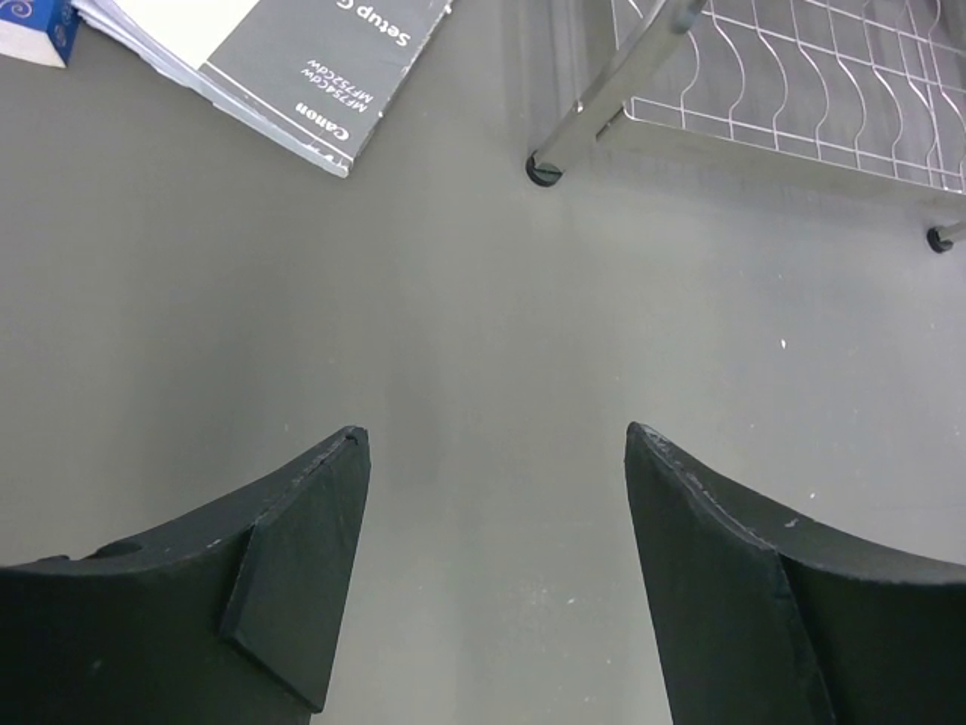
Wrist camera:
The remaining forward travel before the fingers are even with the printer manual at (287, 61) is twenty-five centimetres.
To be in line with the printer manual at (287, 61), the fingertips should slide twelve centimetres to the left.
